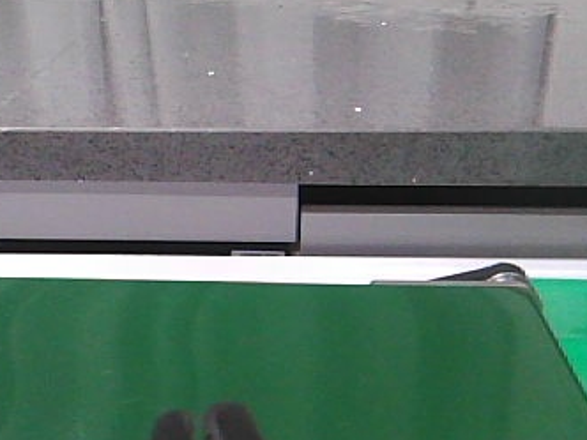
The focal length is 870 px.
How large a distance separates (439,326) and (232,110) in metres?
0.283

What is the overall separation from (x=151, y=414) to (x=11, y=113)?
14.12 inches

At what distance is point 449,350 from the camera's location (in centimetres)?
38.0

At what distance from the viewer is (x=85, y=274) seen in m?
0.590

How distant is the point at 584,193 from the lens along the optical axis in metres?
0.622

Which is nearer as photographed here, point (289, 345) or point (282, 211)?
point (289, 345)

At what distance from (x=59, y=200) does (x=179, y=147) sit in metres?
0.100

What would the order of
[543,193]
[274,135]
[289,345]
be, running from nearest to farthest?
[289,345], [274,135], [543,193]

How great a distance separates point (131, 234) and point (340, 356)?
0.951 ft

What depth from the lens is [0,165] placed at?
587 millimetres

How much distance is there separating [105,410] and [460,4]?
0.839m

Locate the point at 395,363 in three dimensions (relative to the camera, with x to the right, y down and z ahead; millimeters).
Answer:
(42, 60, 369)

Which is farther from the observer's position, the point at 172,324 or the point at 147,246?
the point at 147,246

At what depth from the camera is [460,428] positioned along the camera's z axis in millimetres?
329

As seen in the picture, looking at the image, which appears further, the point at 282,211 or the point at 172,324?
the point at 282,211

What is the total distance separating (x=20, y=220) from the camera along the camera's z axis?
0.617 metres

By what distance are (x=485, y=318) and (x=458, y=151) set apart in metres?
0.205

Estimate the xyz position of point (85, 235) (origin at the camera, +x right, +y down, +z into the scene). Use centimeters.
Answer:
(-15.1, 1.2, 62.4)

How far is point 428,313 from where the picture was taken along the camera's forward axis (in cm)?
40.9

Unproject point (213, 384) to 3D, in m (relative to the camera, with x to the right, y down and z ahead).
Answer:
(-0.033, 0.067, 0.351)

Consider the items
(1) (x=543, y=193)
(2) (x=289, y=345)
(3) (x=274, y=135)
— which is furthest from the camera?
(1) (x=543, y=193)

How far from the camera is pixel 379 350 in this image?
0.378m

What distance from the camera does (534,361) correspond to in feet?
1.229
